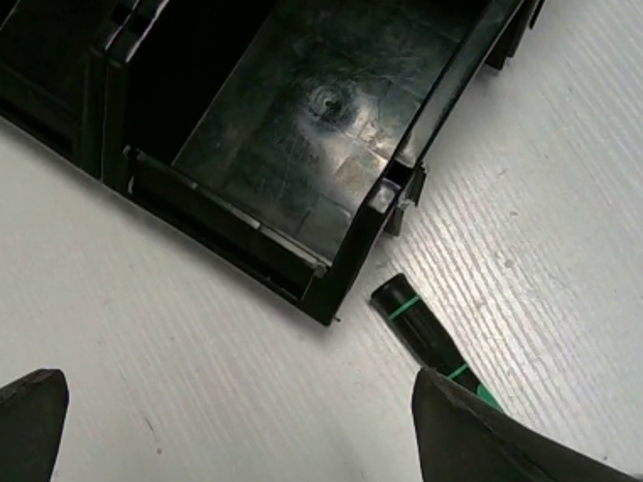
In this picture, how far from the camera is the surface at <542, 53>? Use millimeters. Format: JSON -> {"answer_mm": 320}
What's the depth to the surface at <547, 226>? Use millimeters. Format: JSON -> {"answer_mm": 302}
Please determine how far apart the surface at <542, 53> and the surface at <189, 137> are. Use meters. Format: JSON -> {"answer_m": 0.167}
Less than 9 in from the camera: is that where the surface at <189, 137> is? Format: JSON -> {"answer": false}
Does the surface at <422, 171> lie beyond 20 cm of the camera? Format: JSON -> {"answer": true}
